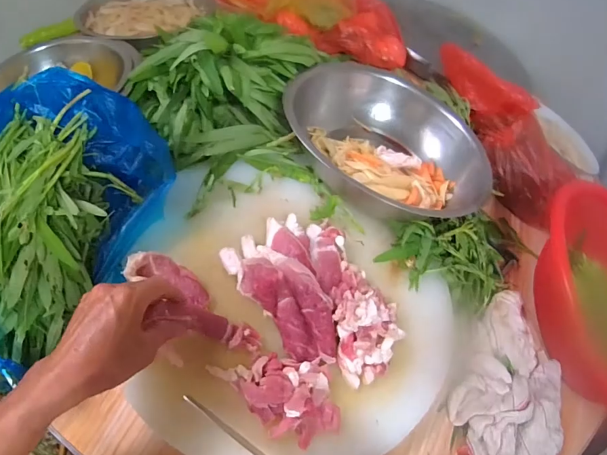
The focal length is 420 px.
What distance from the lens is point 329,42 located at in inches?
32.08

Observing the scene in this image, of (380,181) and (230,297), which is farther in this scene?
(380,181)

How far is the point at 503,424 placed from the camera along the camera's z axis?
412 millimetres

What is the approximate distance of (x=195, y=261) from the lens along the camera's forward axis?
47.4cm

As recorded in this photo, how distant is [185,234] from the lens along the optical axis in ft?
1.62

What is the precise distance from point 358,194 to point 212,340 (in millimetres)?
258

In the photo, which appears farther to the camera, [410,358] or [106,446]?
[410,358]

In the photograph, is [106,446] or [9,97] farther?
[9,97]

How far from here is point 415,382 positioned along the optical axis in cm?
44.4

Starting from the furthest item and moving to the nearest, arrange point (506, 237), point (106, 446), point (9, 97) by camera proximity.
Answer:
point (506, 237) > point (9, 97) > point (106, 446)

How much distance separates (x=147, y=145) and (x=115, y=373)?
28.4 cm

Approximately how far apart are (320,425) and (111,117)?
41.2cm

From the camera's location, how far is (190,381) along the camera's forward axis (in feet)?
1.27

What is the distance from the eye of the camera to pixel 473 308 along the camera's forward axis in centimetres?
52.8

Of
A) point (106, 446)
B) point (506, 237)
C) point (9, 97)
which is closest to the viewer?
point (106, 446)

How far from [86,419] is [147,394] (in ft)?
0.27

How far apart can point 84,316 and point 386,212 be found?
0.38 meters

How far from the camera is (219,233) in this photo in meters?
0.50

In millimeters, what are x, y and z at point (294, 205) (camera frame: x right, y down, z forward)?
(-11, -29, 554)

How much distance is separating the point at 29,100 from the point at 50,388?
36.4 centimetres

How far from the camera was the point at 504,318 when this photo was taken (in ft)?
1.67

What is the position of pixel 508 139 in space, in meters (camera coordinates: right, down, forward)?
(0.370, -0.165, 0.669)

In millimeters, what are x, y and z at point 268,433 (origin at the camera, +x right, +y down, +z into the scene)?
(-28, 201, 375)
